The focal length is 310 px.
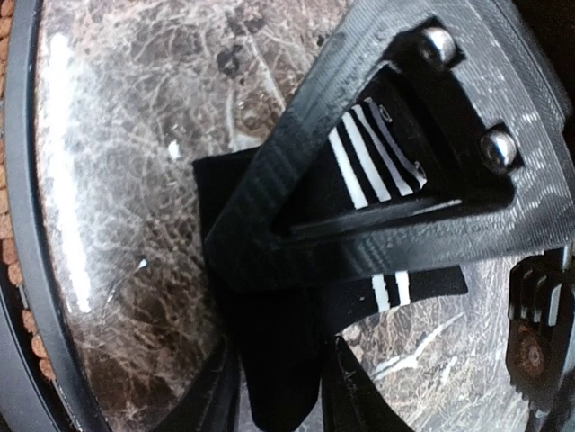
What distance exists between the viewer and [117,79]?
7.6 centimetres

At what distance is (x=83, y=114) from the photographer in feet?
0.238

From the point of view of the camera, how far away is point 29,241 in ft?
0.222

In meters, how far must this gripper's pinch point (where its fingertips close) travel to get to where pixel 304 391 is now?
0.012

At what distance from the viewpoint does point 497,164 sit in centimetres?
4.4

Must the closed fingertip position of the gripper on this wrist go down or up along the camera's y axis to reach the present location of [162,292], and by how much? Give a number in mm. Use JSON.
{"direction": "up", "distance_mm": 29}

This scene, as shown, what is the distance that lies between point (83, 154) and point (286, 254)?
0.063 meters

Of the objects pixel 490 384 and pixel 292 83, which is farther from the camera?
pixel 490 384

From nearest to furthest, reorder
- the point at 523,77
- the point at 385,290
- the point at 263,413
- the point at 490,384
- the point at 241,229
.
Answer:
1. the point at 523,77
2. the point at 241,229
3. the point at 263,413
4. the point at 385,290
5. the point at 490,384

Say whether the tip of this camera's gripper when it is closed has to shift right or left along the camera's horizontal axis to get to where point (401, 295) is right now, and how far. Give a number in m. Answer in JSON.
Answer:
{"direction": "right", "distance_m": 0.053}

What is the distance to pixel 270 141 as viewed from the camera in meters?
0.058

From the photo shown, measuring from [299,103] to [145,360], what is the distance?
0.085 meters

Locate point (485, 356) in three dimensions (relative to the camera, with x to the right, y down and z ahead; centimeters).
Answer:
(15.0, 10.3, 17.3)

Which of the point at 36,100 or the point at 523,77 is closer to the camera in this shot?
the point at 523,77

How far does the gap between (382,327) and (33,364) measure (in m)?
0.135

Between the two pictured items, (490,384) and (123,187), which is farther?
(490,384)

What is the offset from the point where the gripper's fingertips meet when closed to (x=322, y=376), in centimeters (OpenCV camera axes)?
(1.4, 0.3, 0.0)

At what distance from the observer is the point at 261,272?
0.216ft

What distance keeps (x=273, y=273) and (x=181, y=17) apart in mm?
83

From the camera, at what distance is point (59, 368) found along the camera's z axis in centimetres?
7.1

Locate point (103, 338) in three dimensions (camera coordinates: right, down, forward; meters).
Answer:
(-0.053, 0.037, 0.078)

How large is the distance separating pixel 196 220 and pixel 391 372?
0.374ft

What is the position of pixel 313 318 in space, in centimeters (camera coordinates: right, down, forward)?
(1.2, 3.5, 10.1)

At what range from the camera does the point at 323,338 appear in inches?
3.99

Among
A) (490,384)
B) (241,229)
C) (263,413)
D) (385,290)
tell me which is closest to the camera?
(241,229)

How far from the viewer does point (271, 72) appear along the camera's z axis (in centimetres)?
9.6

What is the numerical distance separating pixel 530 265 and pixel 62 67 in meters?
0.160
